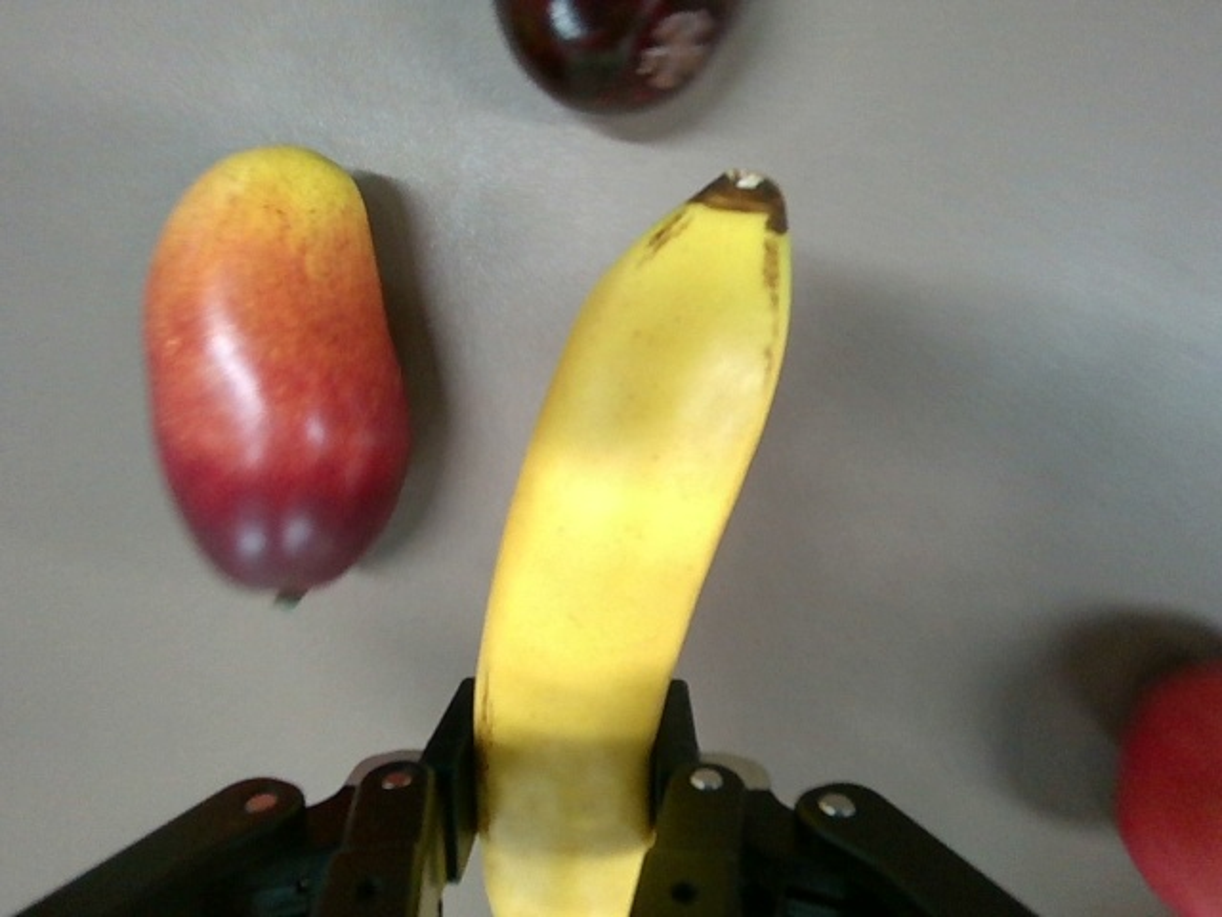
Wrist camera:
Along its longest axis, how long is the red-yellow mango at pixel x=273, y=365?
11.2 centimetres

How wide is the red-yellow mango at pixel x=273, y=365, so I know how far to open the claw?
6.2 centimetres

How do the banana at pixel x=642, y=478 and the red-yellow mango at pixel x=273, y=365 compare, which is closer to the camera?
The banana

